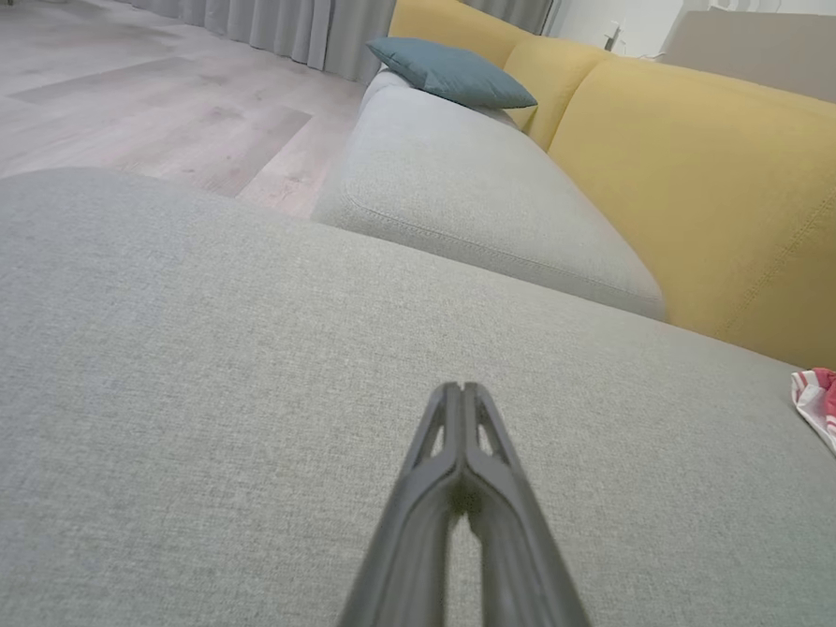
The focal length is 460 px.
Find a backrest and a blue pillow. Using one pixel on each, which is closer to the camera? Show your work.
Backrest: at (789, 207), depth ~ 62.0 cm
Blue pillow: at (452, 73), depth ~ 150.6 cm
Compare the depths: 62.0 < 150.6
Closer: backrest
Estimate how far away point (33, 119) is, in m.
1.167
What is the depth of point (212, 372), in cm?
22.9
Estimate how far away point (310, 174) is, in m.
1.532
